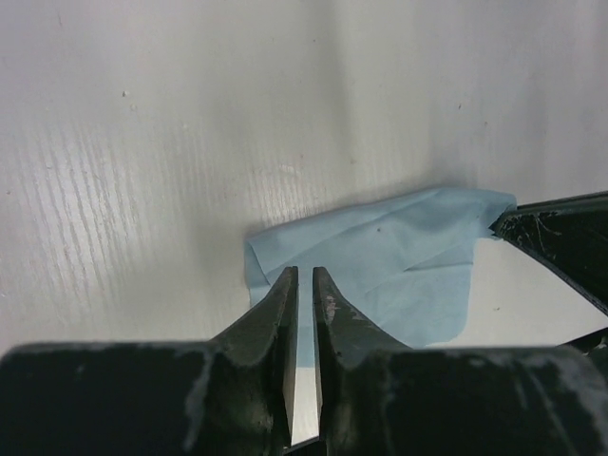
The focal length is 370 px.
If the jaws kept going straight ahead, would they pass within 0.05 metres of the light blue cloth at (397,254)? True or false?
False

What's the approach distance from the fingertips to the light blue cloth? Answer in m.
0.037

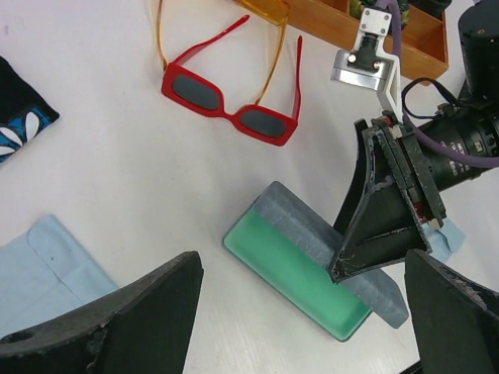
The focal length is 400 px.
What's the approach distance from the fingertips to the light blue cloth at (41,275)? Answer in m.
0.077

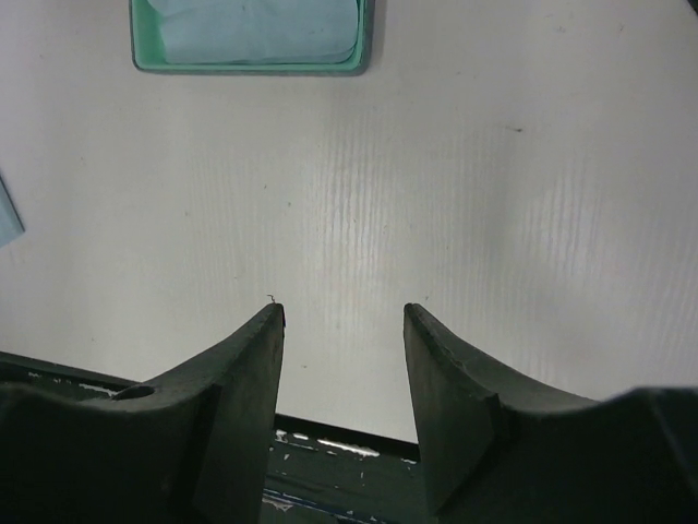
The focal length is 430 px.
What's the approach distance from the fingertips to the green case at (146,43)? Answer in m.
0.207

